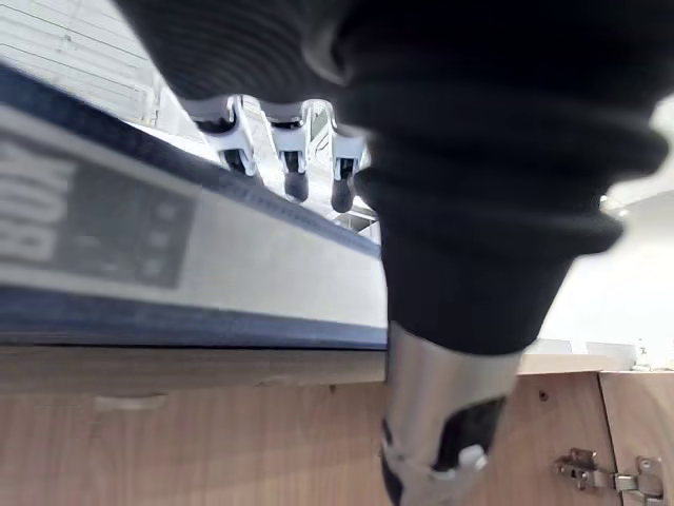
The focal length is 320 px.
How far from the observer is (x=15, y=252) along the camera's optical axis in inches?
2.68

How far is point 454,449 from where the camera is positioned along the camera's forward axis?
7.4cm

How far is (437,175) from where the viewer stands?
0.189 feet

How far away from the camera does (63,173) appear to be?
0.071 m

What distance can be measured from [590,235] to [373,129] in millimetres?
49

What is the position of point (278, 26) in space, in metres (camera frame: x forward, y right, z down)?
(0.059, -0.012, -0.043)

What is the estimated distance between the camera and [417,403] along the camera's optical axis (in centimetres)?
7.3

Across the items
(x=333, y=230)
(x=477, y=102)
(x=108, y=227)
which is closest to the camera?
(x=477, y=102)

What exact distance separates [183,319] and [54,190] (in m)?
0.042

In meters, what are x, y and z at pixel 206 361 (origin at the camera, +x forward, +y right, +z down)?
(0.099, -0.043, 0.031)

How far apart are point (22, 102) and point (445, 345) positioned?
108mm

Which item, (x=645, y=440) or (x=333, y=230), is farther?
(x=645, y=440)

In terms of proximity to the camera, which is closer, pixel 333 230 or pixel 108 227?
pixel 108 227

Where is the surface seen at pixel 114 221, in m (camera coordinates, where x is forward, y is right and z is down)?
(0.073, -0.053, -0.009)

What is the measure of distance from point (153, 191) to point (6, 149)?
0.092 feet

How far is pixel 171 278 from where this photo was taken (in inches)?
3.23

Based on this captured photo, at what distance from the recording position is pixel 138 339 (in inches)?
3.28

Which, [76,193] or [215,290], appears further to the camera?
[215,290]

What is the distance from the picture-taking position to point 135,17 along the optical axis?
0.198 ft

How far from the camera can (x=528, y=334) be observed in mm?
70

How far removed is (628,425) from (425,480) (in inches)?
18.64

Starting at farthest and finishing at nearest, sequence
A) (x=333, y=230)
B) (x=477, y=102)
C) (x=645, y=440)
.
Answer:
(x=645, y=440), (x=333, y=230), (x=477, y=102)
